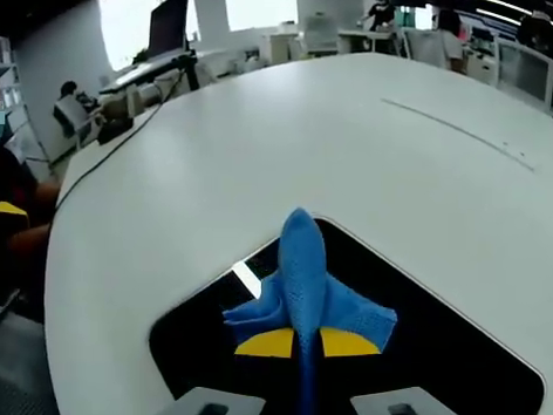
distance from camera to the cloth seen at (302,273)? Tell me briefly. The cloth seen at (302,273) lies at roughly 4.6in from the camera.
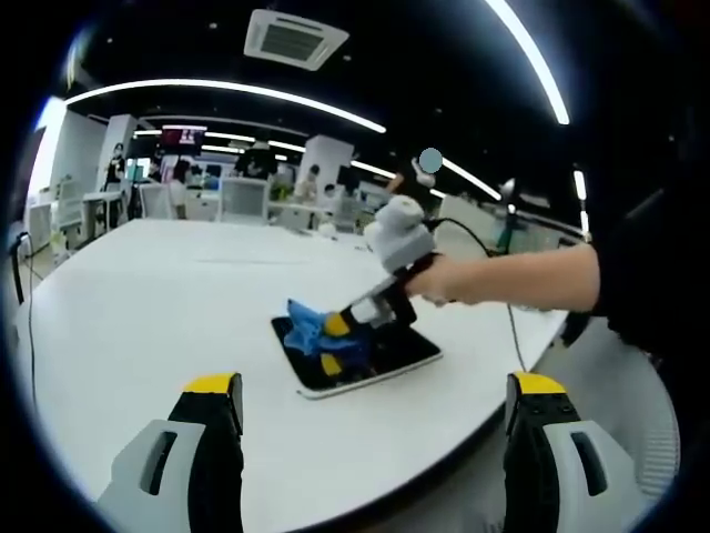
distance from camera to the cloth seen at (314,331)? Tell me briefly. The cloth seen at (314,331) lies at roughly 11.7in from the camera.
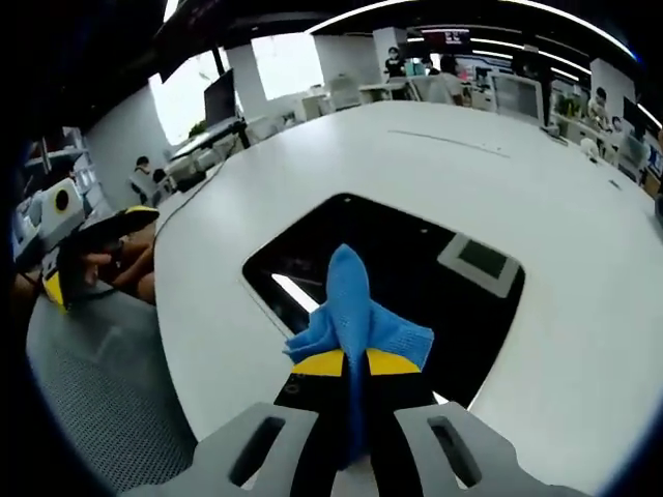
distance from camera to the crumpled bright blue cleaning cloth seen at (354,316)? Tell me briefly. The crumpled bright blue cleaning cloth seen at (354,316) lies at roughly 4.5in from the camera.
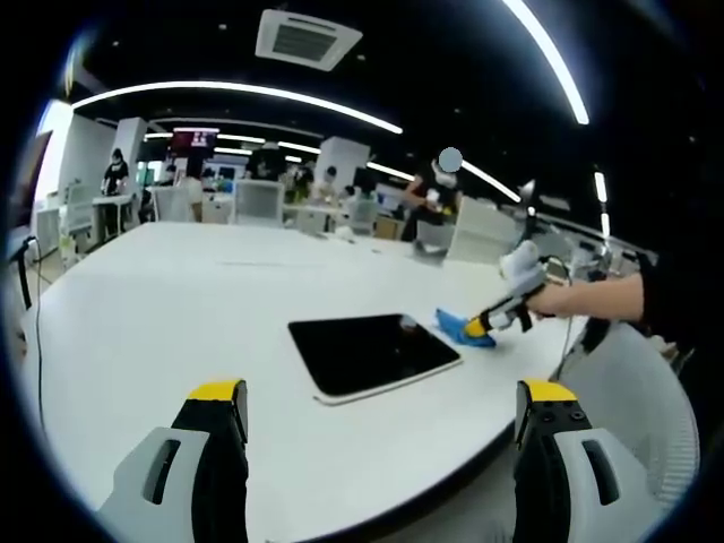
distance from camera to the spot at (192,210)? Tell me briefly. The spot at (192,210) lies at roughly 60.7in from the camera.
